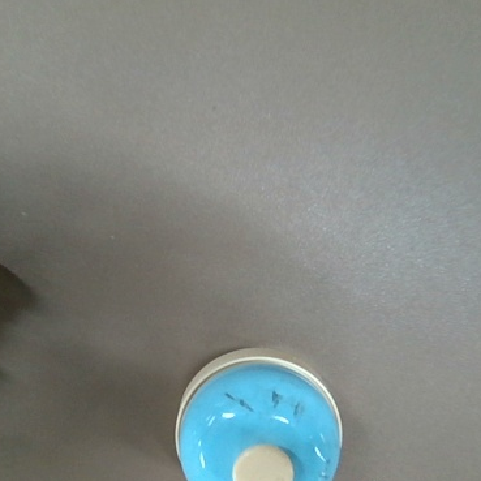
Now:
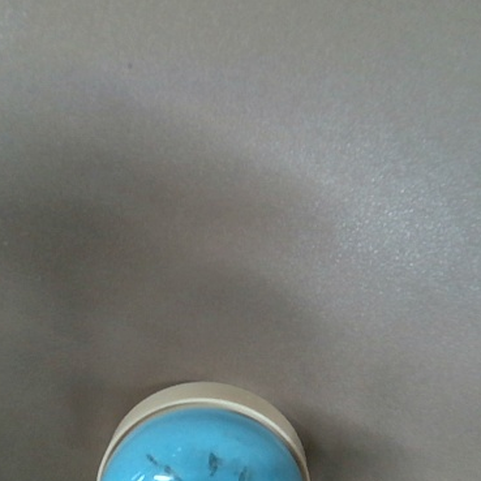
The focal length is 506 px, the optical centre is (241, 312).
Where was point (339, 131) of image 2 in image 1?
[366, 159]
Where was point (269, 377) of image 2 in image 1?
[309, 344]
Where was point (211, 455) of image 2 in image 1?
[274, 393]
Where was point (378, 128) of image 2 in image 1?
[395, 157]
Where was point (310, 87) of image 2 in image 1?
[346, 127]
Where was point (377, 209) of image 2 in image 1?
[393, 217]
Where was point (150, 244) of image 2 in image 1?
[223, 240]
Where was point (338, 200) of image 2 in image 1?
[364, 209]
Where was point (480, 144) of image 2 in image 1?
[470, 170]
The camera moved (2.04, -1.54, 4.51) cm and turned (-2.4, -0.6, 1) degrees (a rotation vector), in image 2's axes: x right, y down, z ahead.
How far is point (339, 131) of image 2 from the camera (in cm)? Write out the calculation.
Same point in image 1: (366, 159)
Lens distortion: small
Without the rotation = (366, 159) rotated by (2.4, 0.6, -1) degrees = (370, 133)
Disparity in x = 370 - 339 = 31 px
Pixels from centre = 370 - 241 = 129 px
Depth = (focal length * move right - pixels from centre * move ahead) / disparity = (506 * 2.04 - 129 * 4.51) / 31 = (1032.24 - 581.79) / 31 = 450.45 / 31 = 14.5 cm
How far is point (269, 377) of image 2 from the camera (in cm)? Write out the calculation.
Same point in image 1: (309, 344)
Lens distortion: small
Without the rotation = (309, 344) rotated by (2.4, 0.6, -1) degrees = (315, 322)
Disparity in y = 322 - 377 = -55 px
Pixels from centre = 322 - 312 = 10 px
Depth = (focal length * move down - pixels from centre * move ahead) / disparity = (506 * (-1.54) - 10 * 4.51) / (-55) = (-779.24 - 45.1) / (-55) = -824.34 / (-55) = 15.0 cm
